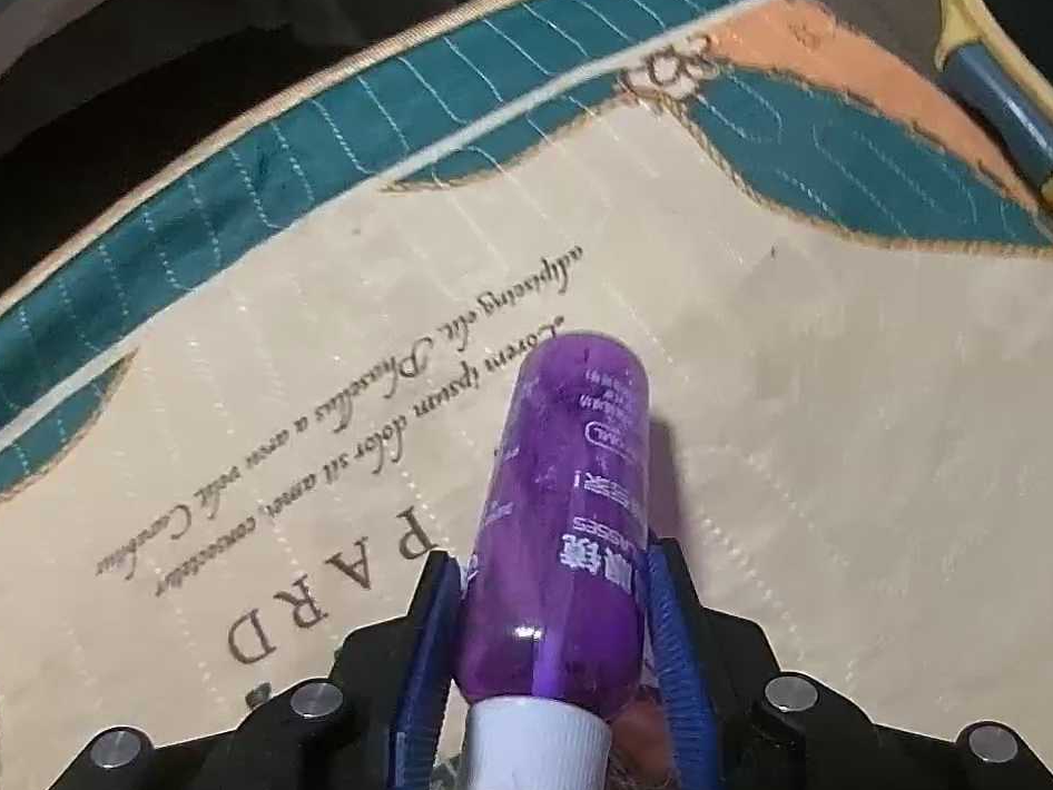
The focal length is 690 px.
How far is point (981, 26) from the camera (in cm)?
20.2
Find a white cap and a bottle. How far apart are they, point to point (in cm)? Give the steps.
White cap: pixel (534, 756), depth ≈ 8.7 cm
Bottle: pixel (553, 595), depth ≈ 10.0 cm
Offset across the image ≈ 2.0 cm
Depth offset = 10.0 − 8.7 = 1.3 cm
Total distance = √(offset across the image² + depth offset²) = √(2.0² + 1.3²) = 2.4 cm
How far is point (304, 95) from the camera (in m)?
0.23
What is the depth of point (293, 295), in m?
0.20
